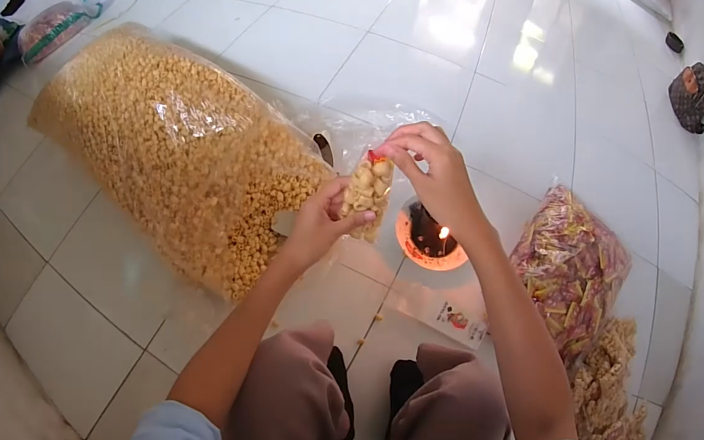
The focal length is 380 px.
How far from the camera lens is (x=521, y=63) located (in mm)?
2593

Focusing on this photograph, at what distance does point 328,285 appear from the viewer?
79.5cm

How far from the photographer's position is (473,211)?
0.34 meters

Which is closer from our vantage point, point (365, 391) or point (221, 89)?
point (365, 391)

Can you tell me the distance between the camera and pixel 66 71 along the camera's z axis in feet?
2.33

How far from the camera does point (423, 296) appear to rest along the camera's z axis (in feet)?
2.65

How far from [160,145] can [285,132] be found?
0.28 meters

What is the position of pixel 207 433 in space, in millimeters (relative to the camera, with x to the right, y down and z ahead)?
(-118, 193, 279)

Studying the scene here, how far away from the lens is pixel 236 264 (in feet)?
2.51

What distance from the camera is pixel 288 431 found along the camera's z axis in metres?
0.34

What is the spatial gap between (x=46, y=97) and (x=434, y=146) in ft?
3.21

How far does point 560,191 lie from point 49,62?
1985 mm

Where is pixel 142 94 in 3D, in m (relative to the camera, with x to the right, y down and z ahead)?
(-0.448, -0.272, 0.696)

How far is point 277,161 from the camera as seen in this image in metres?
0.83

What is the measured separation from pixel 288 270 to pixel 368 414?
0.45 metres

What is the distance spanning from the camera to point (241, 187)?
0.80 meters

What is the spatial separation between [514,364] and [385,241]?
555mm

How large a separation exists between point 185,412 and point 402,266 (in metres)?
0.62

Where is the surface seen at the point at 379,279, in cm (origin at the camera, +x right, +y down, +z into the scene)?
(6.1, 12.9, 82.7)
